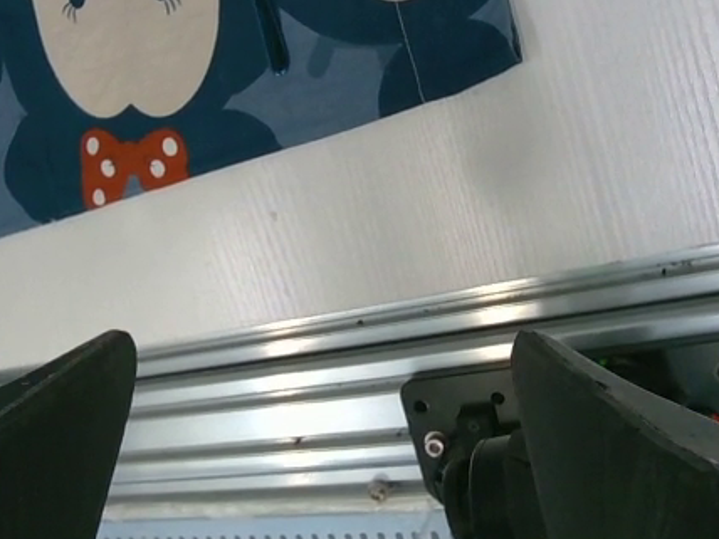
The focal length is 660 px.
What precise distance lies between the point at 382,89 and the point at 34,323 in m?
0.285

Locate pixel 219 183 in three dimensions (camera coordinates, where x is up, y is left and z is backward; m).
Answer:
(0.046, 0.076, -0.353)

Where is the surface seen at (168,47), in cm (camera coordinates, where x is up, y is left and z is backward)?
(11.7, 10.0, -33.8)

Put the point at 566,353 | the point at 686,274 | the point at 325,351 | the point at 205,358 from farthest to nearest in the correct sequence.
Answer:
1. the point at 205,358
2. the point at 325,351
3. the point at 686,274
4. the point at 566,353

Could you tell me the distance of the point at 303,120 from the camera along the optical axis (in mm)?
324

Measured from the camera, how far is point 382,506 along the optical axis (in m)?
0.371

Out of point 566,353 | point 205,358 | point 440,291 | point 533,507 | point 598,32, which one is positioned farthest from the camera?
point 205,358

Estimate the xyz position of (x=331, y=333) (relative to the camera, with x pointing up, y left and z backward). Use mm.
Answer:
(-34, 15, -358)

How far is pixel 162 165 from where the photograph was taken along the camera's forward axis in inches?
14.11

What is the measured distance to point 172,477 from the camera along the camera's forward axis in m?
0.424

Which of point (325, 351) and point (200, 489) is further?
point (200, 489)

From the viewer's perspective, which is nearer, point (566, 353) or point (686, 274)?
point (566, 353)

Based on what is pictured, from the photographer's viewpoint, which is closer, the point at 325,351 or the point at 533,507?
the point at 533,507

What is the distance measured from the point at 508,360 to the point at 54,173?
0.282 m

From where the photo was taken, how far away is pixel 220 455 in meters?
0.407

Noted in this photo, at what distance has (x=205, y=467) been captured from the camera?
0.411 metres

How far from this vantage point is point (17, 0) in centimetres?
36.0

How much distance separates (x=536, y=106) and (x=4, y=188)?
32.3cm

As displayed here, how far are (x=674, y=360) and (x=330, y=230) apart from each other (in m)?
0.172

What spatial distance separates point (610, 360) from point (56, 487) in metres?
0.248

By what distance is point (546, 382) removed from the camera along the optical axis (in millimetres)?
126

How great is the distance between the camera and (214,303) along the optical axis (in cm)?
37.7

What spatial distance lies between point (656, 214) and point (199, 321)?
249mm
